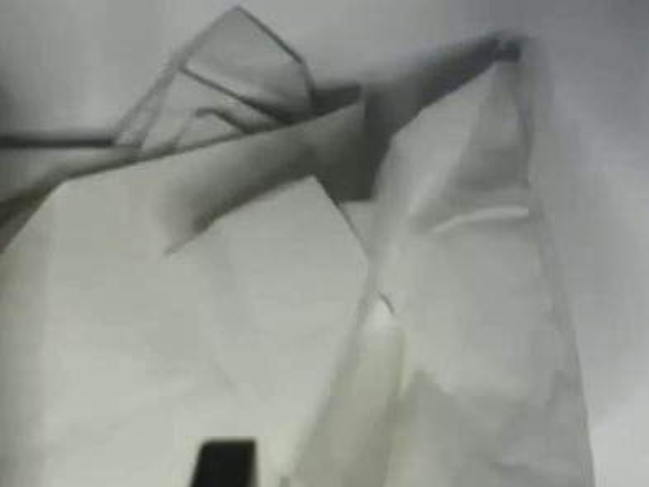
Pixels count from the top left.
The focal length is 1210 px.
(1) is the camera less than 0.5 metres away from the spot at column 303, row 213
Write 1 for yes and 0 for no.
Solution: 1
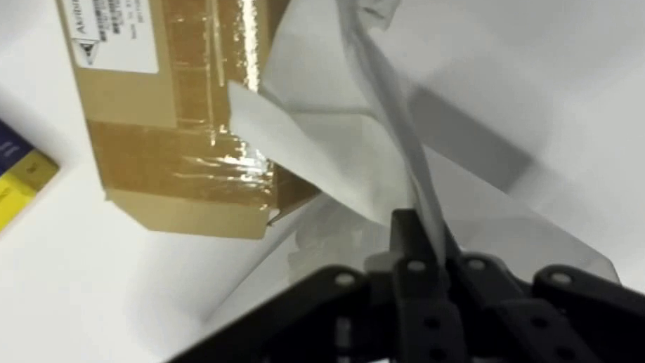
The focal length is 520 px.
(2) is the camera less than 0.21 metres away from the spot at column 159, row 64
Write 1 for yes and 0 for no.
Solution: 0
